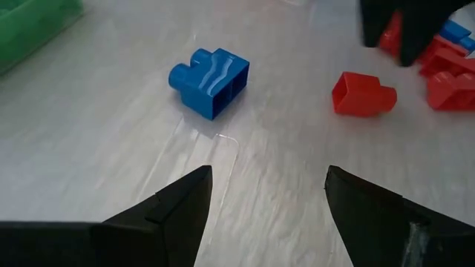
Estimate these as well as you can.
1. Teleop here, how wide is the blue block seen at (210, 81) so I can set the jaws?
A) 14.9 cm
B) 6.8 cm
B
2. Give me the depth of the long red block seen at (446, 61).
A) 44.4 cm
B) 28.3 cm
B
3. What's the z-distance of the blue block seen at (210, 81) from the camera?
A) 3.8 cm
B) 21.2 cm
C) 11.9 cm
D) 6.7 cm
B
